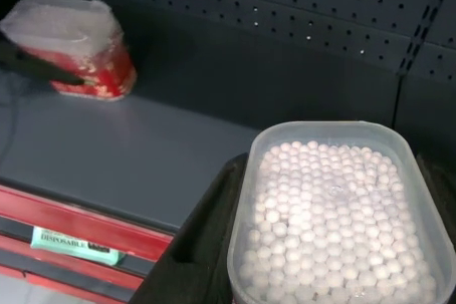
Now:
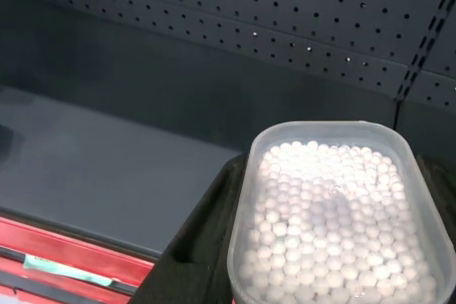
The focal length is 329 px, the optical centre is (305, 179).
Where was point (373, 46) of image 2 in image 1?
[374, 17]
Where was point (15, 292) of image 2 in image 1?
[24, 275]
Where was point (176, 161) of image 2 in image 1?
[178, 134]
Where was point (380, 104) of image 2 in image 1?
[381, 81]
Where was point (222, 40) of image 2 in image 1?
[222, 15]
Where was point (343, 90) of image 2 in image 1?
[344, 65]
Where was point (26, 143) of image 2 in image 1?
[28, 119]
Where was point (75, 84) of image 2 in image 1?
hidden
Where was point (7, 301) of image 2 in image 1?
[18, 283]
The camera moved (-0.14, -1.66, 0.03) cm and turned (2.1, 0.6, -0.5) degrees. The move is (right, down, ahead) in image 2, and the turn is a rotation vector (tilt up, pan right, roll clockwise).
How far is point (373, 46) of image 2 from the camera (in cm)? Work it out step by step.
Match in image 1: (374, 17)
Lens distortion: small
With the camera's turn undone = (374, 17) rotated by (-2.1, -0.6, 0.5) degrees = (371, 33)
Parallax in y = 33 - 46 = -13 px
Pixels from centre = 33 - 179 = -146 px
Depth = (focal length * move down - pixels from centre * move ahead) / parallax = (329 * (-1.66) - (-146) * 0.03) / (-13) = (-546.14 - (-4.38)) / (-13) = -541.76 / (-13) = 41.7 cm
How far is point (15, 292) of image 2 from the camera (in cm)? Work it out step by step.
Match in image 1: (24, 275)
Lens distortion: small
With the camera's turn undone = (24, 275) rotated by (-2.1, -0.6, 0.5) degrees = (14, 287)
Parallax in y = 287 - 292 = -5 px, too small to triangulate
Depth by eye: about 98.9 cm
